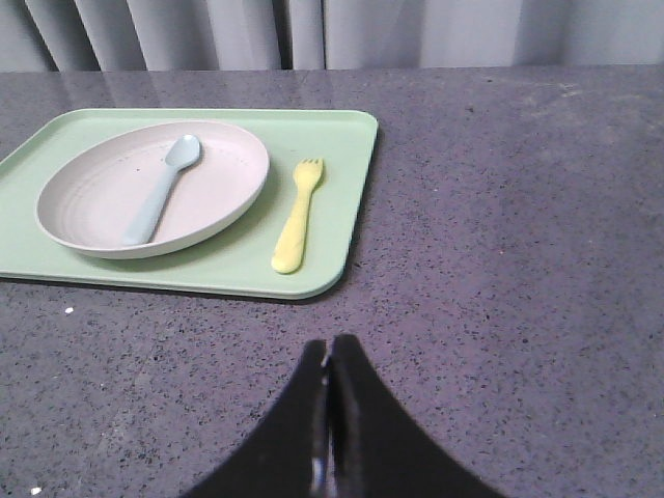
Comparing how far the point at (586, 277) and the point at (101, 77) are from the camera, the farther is the point at (101, 77).
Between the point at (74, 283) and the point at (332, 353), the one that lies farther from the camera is the point at (74, 283).
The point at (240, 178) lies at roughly 0.478 m from the camera.
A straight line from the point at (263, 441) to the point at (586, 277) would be 0.333 m long.
